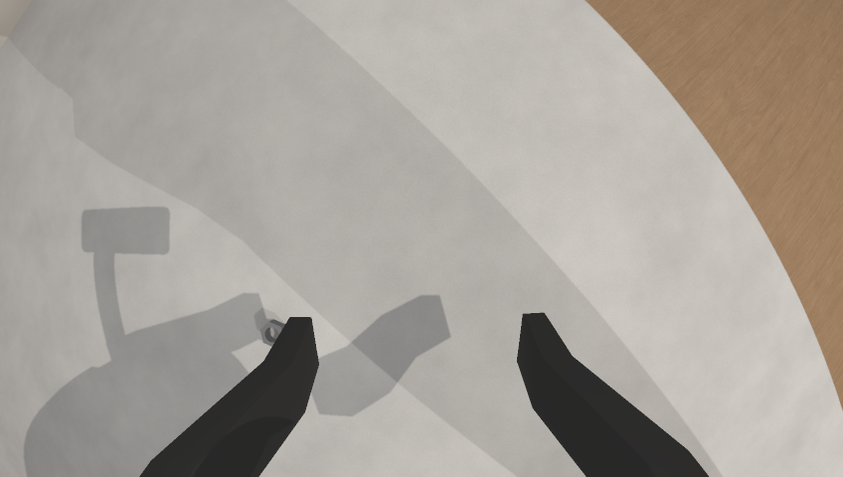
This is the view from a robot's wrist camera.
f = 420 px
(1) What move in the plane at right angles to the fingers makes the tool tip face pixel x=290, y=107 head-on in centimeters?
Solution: left 6.8 cm / up 8.5 cm
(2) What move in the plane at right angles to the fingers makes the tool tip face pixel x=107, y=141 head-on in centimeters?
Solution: left 20.7 cm / up 7.6 cm
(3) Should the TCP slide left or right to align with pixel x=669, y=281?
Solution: right
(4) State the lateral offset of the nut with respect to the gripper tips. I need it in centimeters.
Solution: left 8.1 cm
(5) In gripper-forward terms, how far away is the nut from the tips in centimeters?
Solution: 4.9 cm
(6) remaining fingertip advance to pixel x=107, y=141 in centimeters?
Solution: 10.1 cm
